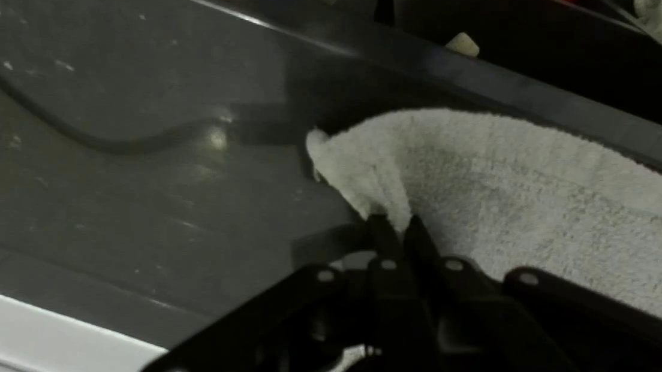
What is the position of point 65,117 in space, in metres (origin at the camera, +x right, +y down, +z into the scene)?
(-0.105, -0.027, 0.171)

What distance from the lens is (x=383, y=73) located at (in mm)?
144

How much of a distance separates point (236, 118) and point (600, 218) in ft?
0.44

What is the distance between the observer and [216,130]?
0.17m

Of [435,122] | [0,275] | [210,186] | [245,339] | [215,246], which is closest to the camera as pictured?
[245,339]

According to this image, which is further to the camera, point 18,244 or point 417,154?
point 18,244

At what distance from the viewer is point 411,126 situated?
0.15 m

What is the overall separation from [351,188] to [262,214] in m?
0.04

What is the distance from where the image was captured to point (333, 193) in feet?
0.57

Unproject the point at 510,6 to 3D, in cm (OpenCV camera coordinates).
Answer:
(16.4, -16.5, 41.3)

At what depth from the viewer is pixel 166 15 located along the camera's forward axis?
0.14m

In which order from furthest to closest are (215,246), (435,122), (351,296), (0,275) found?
(0,275) → (215,246) → (435,122) → (351,296)

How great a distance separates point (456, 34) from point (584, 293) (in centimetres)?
36.5

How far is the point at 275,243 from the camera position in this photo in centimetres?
19.5

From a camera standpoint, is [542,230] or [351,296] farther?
[542,230]

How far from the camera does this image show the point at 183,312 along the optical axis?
0.771 feet

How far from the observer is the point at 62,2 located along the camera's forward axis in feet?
0.48

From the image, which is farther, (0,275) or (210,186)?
(0,275)

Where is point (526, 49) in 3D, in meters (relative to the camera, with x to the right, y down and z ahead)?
(0.187, -0.130, 0.430)

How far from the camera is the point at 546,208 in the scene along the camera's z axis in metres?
0.16

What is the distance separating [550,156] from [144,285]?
19.7 centimetres

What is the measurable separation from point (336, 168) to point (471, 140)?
4.7 cm

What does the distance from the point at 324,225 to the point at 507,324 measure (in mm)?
101
